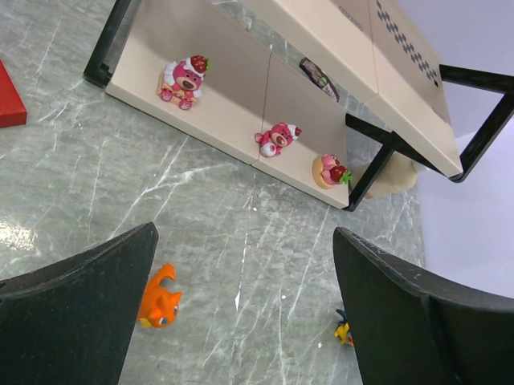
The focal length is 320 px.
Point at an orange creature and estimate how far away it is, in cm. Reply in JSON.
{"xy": [159, 304], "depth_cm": 30.5}
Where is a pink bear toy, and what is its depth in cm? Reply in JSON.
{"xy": [283, 134], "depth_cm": 46.7}
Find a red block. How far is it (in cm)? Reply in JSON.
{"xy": [13, 111], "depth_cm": 29.7}
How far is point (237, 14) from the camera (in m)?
0.594
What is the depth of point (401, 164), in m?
0.612
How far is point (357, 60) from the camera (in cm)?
33.3
